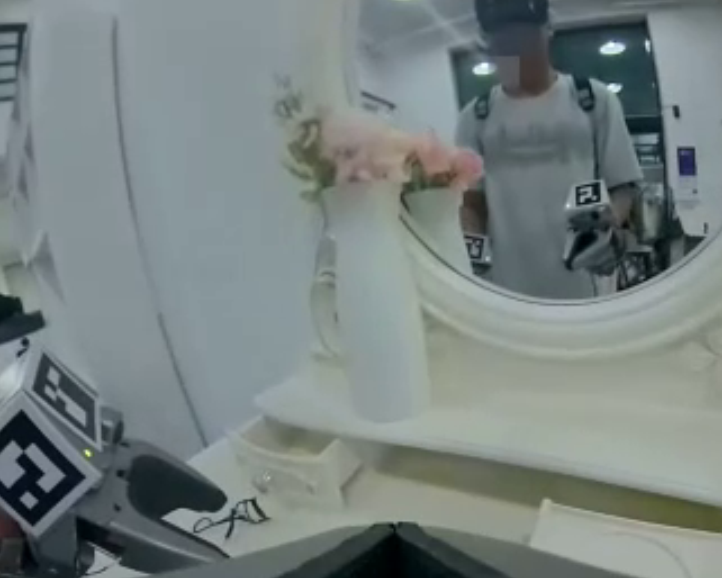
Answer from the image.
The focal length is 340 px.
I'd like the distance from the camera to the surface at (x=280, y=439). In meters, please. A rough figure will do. Estimated at 0.43 meters.
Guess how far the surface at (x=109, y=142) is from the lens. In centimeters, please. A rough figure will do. Close to 83 centimeters.
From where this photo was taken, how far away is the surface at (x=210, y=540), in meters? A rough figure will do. Around 0.30 meters.
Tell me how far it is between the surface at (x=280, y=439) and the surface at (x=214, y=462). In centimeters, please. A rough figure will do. I'd say 12 centimeters.
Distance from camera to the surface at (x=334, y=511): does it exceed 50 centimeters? no
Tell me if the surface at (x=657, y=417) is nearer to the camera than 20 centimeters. no
